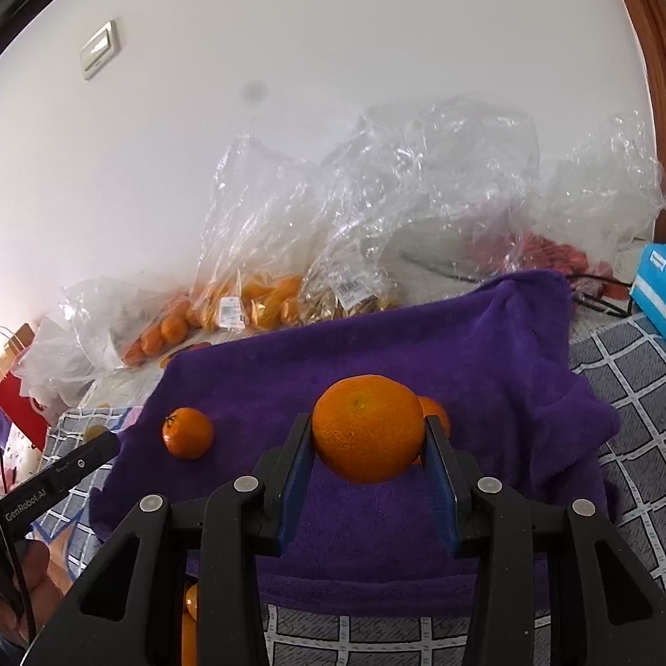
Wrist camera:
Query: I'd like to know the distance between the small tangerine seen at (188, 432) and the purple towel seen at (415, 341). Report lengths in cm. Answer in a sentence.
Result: The distance from the small tangerine seen at (188, 432) to the purple towel seen at (415, 341) is 19.4 cm.
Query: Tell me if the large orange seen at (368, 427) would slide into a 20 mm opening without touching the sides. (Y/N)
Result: N
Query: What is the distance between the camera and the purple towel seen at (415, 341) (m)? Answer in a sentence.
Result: The z-distance from the camera to the purple towel seen at (415, 341) is 0.259 m.
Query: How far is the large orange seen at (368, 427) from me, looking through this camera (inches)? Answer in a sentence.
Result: From where the picture was taken, the large orange seen at (368, 427) is about 3.9 in away.
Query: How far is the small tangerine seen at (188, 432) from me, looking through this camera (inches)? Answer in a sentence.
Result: Seen from the camera, the small tangerine seen at (188, 432) lies at a depth of 8.3 in.
